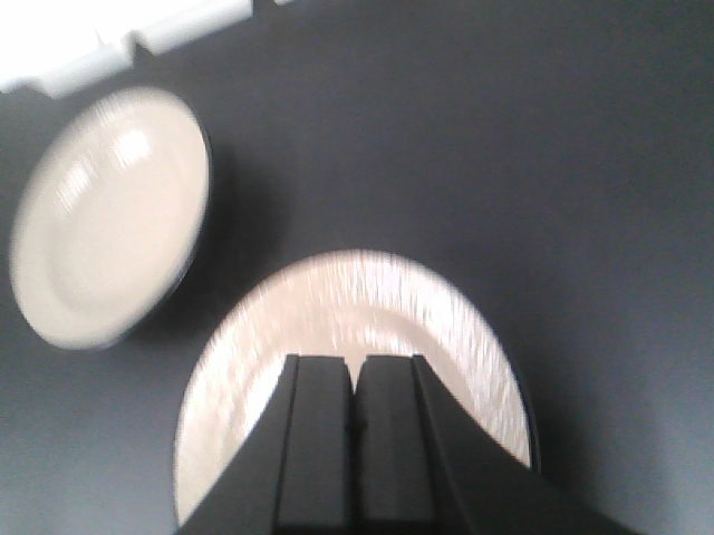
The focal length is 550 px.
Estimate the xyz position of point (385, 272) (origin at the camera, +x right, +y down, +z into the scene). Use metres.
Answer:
(0.018, 0.013, 0.330)

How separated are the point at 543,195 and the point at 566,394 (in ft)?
0.407

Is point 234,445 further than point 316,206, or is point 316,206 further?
point 316,206

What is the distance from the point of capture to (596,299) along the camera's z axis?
0.320 metres

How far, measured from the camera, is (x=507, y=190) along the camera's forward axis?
368 millimetres

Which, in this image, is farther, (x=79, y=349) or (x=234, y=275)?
(x=79, y=349)

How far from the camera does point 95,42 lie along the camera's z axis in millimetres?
576

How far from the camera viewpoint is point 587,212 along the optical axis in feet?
1.114

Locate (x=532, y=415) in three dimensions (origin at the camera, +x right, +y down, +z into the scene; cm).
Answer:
(9.9, 9.2, 31.3)

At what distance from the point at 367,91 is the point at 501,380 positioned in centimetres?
27.0

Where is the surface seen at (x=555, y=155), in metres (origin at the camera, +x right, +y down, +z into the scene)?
(0.130, -0.063, 0.362)

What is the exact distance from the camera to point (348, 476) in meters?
0.080

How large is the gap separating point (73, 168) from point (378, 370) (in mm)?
504

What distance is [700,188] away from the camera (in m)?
0.316

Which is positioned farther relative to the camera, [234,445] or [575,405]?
[234,445]

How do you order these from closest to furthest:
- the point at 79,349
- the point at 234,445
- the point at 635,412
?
the point at 635,412 < the point at 234,445 < the point at 79,349

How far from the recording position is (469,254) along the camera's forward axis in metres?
0.363

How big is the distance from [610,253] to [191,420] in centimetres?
27.8

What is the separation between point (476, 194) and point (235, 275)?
0.663 feet

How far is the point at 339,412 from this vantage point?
0.308 feet

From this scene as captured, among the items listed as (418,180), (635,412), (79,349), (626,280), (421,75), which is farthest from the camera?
(79,349)

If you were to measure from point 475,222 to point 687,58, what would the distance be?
0.533 ft

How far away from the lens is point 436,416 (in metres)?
0.091
